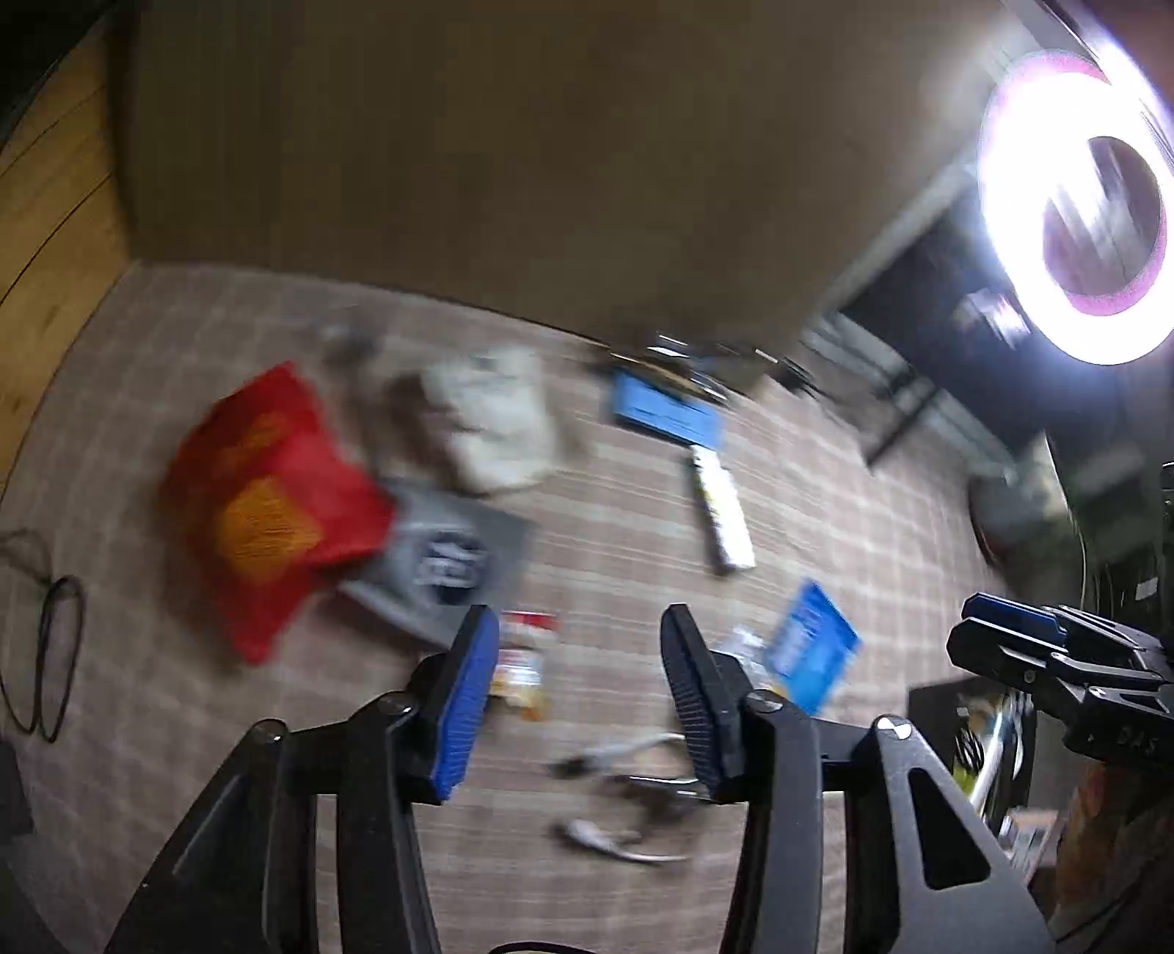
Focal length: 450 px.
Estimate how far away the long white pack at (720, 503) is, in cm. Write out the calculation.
Physical size ~ 8.5 cm
Endpoints: (702, 447), (743, 571)
Size in the image = sqrt((743 - 702)**2 + (571 - 447)**2) = 131 px
Distance = focal length * physical size / size in the image = 450 * 8.5 / 131 = 29.2 cm
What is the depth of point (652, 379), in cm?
28.9
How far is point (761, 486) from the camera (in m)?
0.30
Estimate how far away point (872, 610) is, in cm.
30.0
